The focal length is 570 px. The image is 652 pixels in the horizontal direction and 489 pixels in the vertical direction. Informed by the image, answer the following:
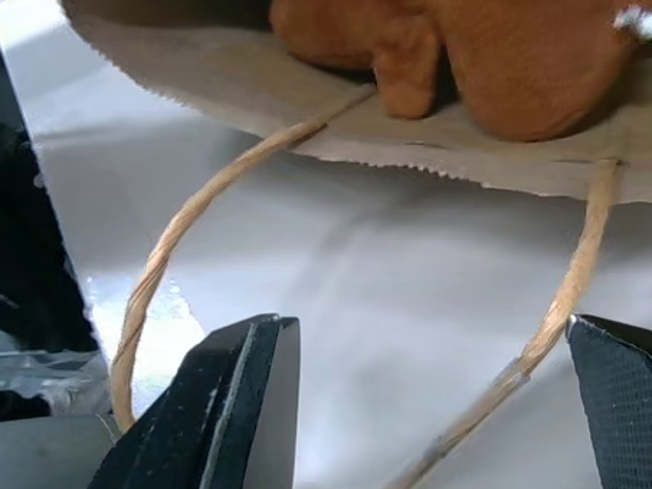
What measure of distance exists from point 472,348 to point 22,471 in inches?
12.20

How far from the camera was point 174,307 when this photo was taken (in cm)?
18.1

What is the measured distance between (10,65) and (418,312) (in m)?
0.273

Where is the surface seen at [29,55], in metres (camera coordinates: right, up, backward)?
(-0.157, 0.100, -0.317)

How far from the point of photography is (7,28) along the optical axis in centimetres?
34.3

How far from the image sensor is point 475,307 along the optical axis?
0.148 m

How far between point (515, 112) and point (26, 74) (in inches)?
10.24

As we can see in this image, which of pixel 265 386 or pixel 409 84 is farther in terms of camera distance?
pixel 409 84

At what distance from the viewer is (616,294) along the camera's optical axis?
0.132m

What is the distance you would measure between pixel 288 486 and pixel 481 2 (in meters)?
0.123

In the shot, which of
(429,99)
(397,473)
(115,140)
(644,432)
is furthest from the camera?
(115,140)

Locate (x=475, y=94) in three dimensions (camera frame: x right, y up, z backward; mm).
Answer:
(41, 41, -153)

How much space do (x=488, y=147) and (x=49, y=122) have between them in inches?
8.18

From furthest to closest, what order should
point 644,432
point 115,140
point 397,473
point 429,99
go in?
1. point 115,140
2. point 429,99
3. point 397,473
4. point 644,432

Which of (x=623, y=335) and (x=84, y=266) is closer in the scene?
(x=623, y=335)

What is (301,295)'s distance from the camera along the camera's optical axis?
16.9cm

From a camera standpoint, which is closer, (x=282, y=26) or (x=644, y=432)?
(x=644, y=432)

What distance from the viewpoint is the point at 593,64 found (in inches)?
5.26

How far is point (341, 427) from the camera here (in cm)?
13.8

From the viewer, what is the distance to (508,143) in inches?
6.08

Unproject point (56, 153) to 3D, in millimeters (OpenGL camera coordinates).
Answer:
(-115, 39, -254)

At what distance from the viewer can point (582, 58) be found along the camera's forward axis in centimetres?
13.5
